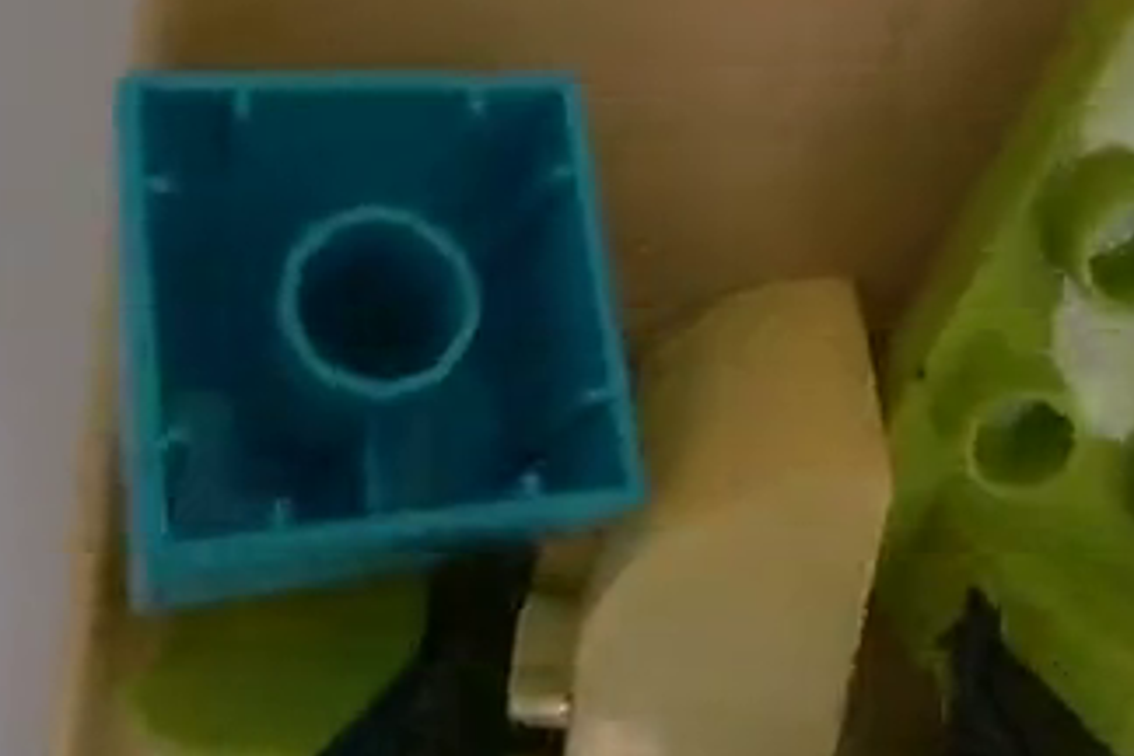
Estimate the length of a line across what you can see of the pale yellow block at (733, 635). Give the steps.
Actual size: about 1.9 cm
Edges: (587, 606), (851, 659)
Size in pixels = sqrt((851 - 587)^2 + (659 - 606)^2) = 269 px
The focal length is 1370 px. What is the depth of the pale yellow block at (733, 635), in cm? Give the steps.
Depth = focal length * actual size / size in pixels = 1370 * 1.9 / 269 = 9.7 cm
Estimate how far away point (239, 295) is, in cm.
9.3
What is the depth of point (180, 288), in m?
0.092
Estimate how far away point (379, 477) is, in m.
0.092
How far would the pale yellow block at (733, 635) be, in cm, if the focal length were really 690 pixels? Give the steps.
Depth = focal length * actual size / size in pixels = 690 * 1.9 / 269 = 4.9 cm
